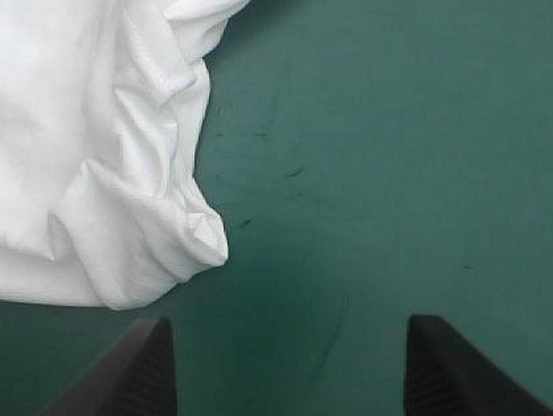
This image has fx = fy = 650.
Query: Sideways distance, fingertips to the white fabric seen at (32, 37)?
Result: Left by 10.9 centimetres.
Query: In the gripper's frame of reference, is the white fabric seen at (32, 37) up or down from the jaws' axis, and how much?
Result: Up by 3.4 centimetres.
Query: How far does the TCP still need to travel forward to reach the level of the white fabric seen at (32, 37)?
Result: 19.1 centimetres.
